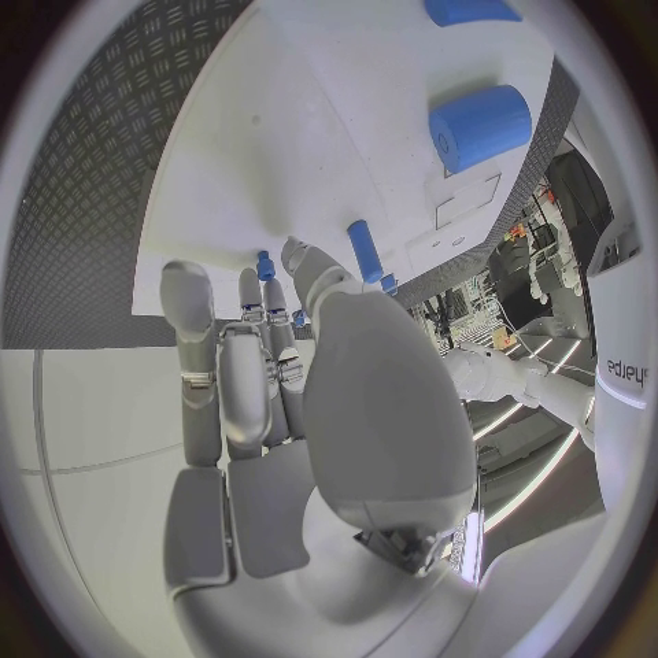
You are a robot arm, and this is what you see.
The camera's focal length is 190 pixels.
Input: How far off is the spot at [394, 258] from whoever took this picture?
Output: Approximately 0.232m.
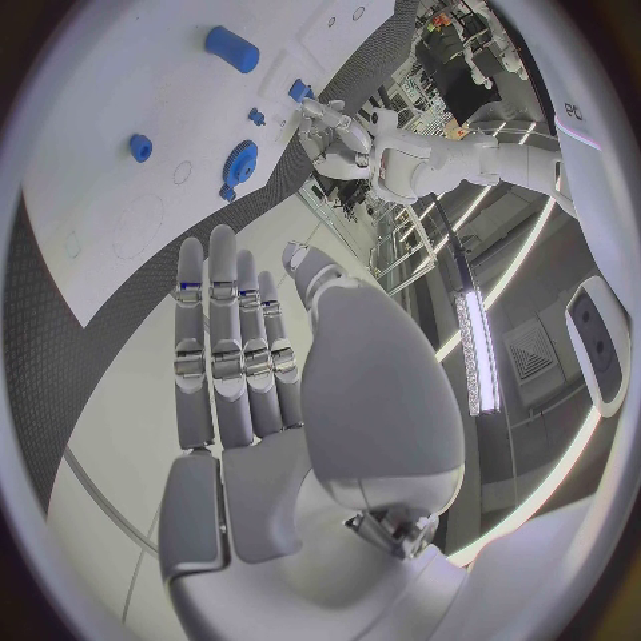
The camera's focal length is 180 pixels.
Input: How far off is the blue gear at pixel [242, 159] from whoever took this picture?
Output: Approximately 0.202m.
